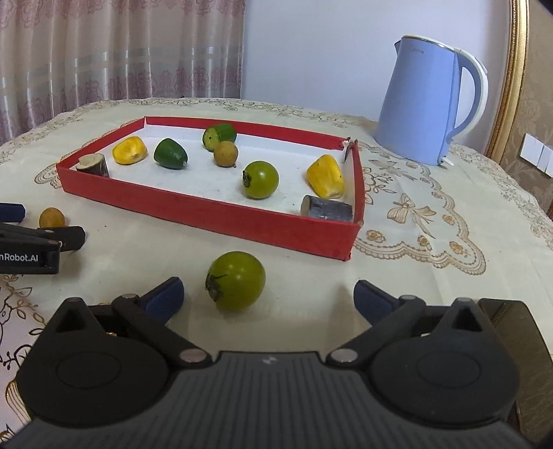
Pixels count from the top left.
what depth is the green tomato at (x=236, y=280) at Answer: 11.8 cm.
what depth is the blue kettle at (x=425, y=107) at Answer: 35.4 cm.
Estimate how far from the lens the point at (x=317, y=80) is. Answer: 108.8 cm.
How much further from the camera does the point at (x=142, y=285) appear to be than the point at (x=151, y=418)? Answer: 11.9 cm.
